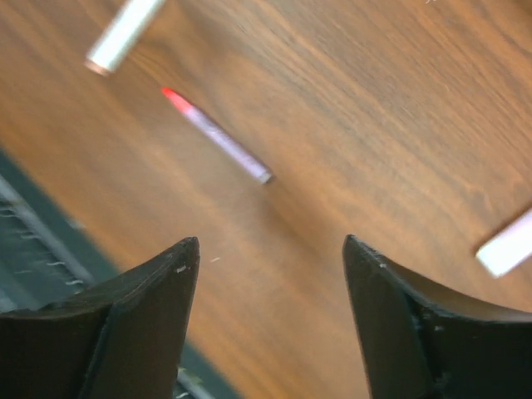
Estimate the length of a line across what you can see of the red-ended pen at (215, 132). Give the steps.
Actual size ≈ 10.9 cm
Endpoints: (163, 87), (269, 180)
Size in the image = √((269 - 163)² + (180 - 87)²) = 141 px
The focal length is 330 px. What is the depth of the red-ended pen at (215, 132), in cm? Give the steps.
Distance = focal length × actual size / size in the image = 330 × 10.9 / 141 = 25.5 cm
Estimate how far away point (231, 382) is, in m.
0.281
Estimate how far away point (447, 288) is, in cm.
8.8
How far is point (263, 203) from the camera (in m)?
0.258
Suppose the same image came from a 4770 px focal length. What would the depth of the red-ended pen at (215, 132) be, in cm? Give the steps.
Distance = focal length × actual size / size in the image = 4770 × 10.9 / 141 = 368.7 cm
